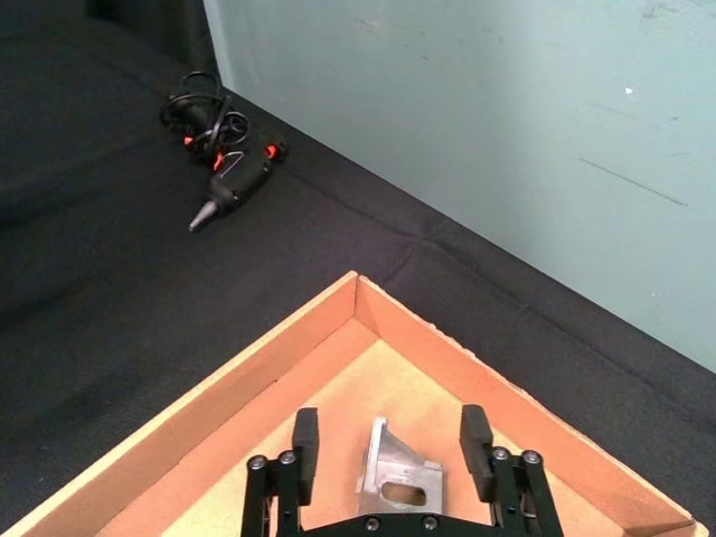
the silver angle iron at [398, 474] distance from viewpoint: 20.9 centimetres
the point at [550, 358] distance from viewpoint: 27.8 centimetres
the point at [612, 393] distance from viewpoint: 26.4 centimetres
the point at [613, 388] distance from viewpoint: 26.7 centimetres
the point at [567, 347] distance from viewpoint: 28.3 centimetres
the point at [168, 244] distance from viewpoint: 31.8 centimetres
